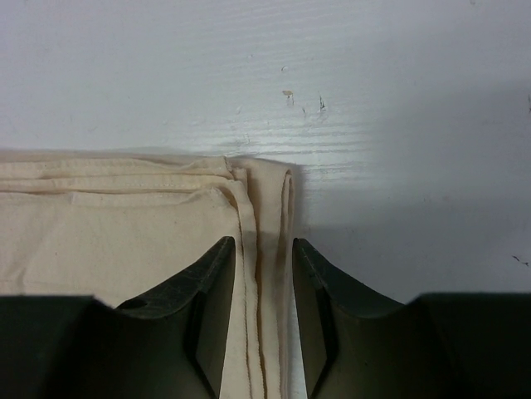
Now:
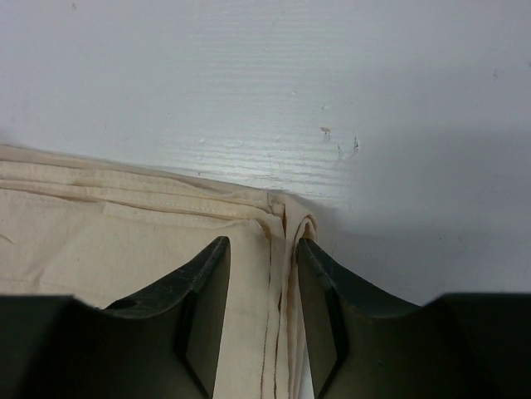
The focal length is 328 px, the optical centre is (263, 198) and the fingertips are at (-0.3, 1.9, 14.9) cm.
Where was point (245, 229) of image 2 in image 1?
[210, 200]
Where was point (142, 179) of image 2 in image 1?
[105, 163]
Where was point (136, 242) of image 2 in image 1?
[108, 229]
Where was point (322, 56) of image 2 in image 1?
[276, 11]
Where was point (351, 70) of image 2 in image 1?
[308, 23]
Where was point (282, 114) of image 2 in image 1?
[241, 82]
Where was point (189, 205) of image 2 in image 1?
[153, 183]
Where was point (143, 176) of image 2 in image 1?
[106, 160]
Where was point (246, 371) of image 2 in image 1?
[231, 349]
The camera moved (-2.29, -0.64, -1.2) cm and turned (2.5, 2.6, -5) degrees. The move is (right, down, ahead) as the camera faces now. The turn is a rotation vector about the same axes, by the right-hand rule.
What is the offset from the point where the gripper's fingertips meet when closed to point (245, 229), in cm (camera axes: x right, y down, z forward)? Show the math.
Match in image 1: (210, 200)
Lens distortion: small
Without the rotation = (210, 200) rotated by (-2.5, -2.6, 5) degrees = (194, 209)
Disparity in x = 194 - 245 = -51 px
Pixels from centre = 194 - 263 = -69 px
Depth = (focal length * move right - pixels from centre * move ahead) / disparity = (328 * (-2.29) - (-69) * (-1.2)) / (-51) = (-751.12 - 82.8) / (-51) = -833.92 / (-51) = 16.4 cm
Right of the camera = (x - centre x) * depth / focal length = (245 - 263) * 16.4 / 328 = -0.9 cm
Down from the camera = (y - centre y) * depth / focal length = (229 - 198) * 16.4 / 328 = 1.5 cm
From the fingertips = (right, down, depth) - fingertips = (-0.9, 1.5, 16.4) - (-0.3, 1.9, 14.9) = (-0.6, -0.4, 1.5) cm
Between the fingers? maybe
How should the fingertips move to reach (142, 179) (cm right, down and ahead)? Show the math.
Match in image 1: (105, 163)
Lens distortion: small
Without the rotation = (105, 163) rotated by (-2.5, -2.6, 5) degrees = (90, 162)
Disparity in x = 90 - 142 = -52 px
Pixels from centre = 90 - 263 = -173 px
Depth = (focal length * move right - pixels from centre * move ahead) / disparity = (328 * (-2.29) - (-173) * (-1.2)) / (-52) = (-751.12 - 207.6) / (-52) = -958.72 / (-52) = 18.4 cm
Right of the camera = (x - centre x) * depth / focal length = (142 - 263) * 18.4 / 328 = -6.8 cm
Down from the camera = (y - centre y) * depth / focal length = (179 - 198) * 18.4 / 328 = -1.1 cm
From the fingertips = (right, down, depth) - fingertips = (-6.8, -1.1, 18.4) - (-0.3, 1.9, 14.9) = (-6.5, -3.0, 3.5) cm
Between the fingers? no
